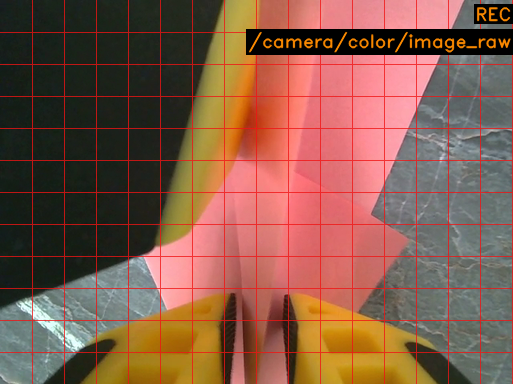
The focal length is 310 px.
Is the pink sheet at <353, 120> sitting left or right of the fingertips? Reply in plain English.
The pink sheet at <353, 120> lies to the gripper's right.

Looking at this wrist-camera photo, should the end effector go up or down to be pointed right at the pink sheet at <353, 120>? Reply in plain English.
In my own camera frame, to point at the pink sheet at <353, 120> I have to go up.

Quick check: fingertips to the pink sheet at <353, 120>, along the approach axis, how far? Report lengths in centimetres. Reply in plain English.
In the pointing direction, the distance still to close between the jaws and the pink sheet at <353, 120> is 1.8 centimeters.

